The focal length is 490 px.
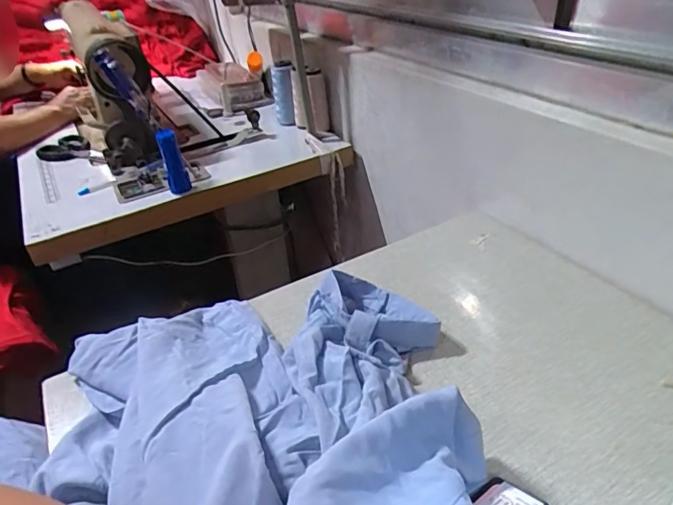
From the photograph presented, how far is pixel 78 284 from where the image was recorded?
1099 mm

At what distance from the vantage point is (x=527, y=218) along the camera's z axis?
598 mm

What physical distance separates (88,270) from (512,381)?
95.5cm

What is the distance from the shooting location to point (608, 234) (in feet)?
1.690

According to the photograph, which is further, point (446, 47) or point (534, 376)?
point (446, 47)

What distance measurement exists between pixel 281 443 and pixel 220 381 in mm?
89

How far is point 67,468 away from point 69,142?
2.476 ft

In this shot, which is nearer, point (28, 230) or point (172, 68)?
point (28, 230)

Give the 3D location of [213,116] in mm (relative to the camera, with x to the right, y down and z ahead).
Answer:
(-262, -290, 1045)

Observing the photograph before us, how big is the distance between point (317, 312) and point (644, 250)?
332 mm

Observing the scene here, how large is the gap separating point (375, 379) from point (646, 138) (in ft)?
1.102

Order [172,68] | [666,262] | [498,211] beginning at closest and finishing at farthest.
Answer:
[666,262] < [498,211] < [172,68]

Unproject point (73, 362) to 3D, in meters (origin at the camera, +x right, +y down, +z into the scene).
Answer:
(-0.247, 0.103, 0.461)

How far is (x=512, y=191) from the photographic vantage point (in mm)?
602

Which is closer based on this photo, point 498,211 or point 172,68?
point 498,211

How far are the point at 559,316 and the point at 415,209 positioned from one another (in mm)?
347

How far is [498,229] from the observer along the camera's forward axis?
626 millimetres

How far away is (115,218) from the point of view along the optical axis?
72.9 centimetres

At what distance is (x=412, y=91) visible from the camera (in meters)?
0.711

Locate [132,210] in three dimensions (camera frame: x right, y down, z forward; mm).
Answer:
(-310, -64, 747)

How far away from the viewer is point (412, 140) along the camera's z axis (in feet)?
2.485

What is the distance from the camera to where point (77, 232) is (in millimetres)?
709

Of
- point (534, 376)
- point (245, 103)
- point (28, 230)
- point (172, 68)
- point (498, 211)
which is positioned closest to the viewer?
point (534, 376)
